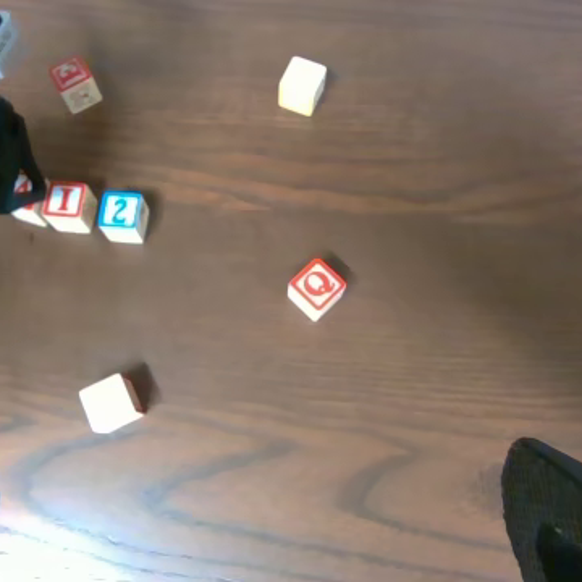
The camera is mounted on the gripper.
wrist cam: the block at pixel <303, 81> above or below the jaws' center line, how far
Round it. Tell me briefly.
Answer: Around 5 centimeters up, I think.
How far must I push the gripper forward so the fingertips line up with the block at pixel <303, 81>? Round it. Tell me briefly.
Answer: Approx. 38 centimeters.
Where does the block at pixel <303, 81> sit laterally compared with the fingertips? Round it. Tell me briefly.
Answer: Something like 5 centimeters to the right.
